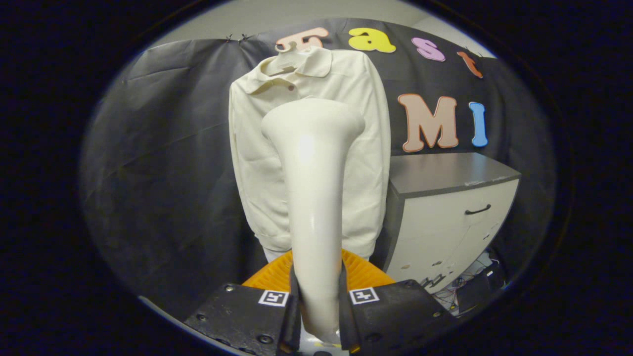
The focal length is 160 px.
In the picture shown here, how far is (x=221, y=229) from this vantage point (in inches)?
20.20

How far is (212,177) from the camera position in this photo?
49.2 centimetres

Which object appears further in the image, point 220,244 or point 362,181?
point 220,244

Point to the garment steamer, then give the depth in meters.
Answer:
[312, 198], 0.094 meters

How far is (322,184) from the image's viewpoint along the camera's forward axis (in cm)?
9.5

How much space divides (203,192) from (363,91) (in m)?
0.593

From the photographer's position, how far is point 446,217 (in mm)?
298

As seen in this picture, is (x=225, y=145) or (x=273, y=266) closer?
(x=273, y=266)

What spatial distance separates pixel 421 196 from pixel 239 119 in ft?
1.574

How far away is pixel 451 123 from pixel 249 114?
0.866 meters

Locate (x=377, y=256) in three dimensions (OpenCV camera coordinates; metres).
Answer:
(0.180, 0.262, 0.442)

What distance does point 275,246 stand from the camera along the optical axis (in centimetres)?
44.3

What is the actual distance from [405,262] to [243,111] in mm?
674

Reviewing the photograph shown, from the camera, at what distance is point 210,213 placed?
0.483m

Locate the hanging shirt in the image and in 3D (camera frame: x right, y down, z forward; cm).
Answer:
[252,163], at (-17.0, -6.1, 37.8)

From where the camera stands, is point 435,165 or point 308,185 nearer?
point 308,185

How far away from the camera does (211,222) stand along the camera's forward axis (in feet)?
1.591

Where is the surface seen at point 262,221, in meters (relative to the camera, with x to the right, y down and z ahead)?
(-0.158, 0.115, 0.413)

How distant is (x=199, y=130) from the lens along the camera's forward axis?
16.92 inches
